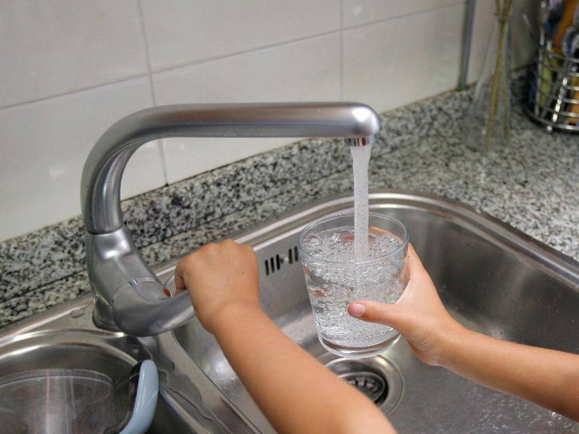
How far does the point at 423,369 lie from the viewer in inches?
34.8

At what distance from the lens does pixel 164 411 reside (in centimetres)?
66

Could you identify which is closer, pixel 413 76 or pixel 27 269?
pixel 27 269

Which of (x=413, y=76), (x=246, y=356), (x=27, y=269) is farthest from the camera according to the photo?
(x=413, y=76)

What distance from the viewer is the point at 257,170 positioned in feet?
3.15

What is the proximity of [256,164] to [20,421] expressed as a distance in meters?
0.48

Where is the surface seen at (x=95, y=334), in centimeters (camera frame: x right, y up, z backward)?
(-23, -14, -74)

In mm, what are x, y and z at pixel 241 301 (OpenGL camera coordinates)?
(-46, -81, -595)

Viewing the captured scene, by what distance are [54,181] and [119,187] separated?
0.18m

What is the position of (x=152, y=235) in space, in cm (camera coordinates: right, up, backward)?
(-20, -3, -89)

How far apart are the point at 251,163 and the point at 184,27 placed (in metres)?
0.23

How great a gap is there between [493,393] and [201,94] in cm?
57

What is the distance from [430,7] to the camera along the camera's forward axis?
3.46 ft

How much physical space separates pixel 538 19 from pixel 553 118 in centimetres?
19

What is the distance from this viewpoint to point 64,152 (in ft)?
2.59

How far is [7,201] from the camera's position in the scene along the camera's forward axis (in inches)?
30.3

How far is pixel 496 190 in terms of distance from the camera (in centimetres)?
99

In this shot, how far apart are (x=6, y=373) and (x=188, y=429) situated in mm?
239

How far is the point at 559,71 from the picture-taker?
3.60 ft

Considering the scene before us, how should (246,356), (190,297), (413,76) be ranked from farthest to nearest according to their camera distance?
(413,76) → (190,297) → (246,356)

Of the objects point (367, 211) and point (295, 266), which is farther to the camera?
point (295, 266)

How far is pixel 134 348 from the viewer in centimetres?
72

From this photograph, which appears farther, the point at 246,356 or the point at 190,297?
the point at 190,297
